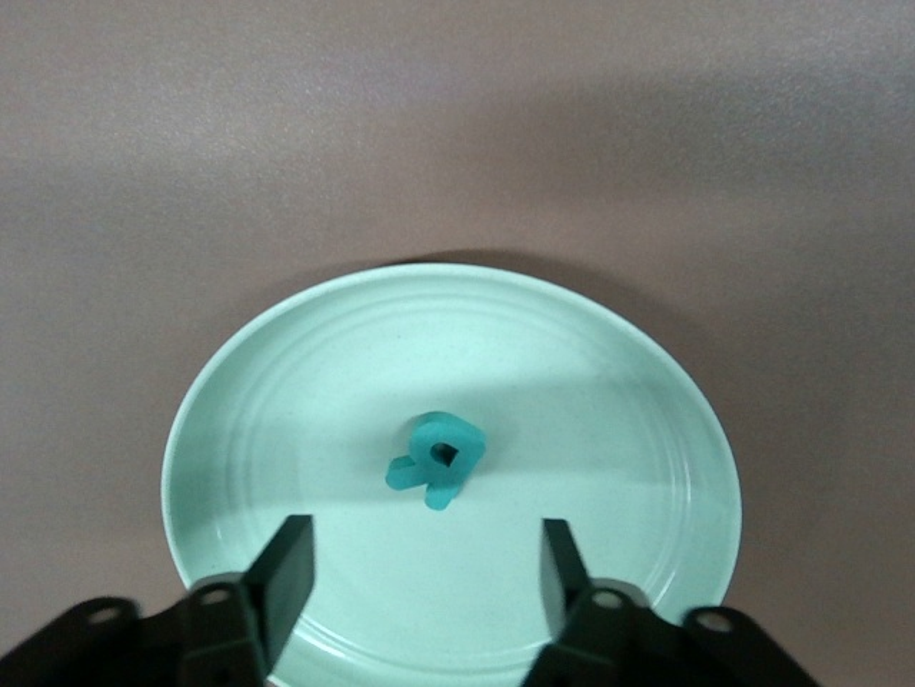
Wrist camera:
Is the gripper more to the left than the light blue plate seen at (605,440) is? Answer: yes
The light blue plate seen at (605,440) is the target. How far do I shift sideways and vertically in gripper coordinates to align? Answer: It's 6.1 cm right and 2.7 cm up in the gripper's frame.
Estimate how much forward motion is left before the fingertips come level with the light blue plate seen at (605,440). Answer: Around 3.6 cm forward.
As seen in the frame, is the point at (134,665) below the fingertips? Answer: Yes.
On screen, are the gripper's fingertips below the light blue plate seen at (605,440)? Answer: Yes.
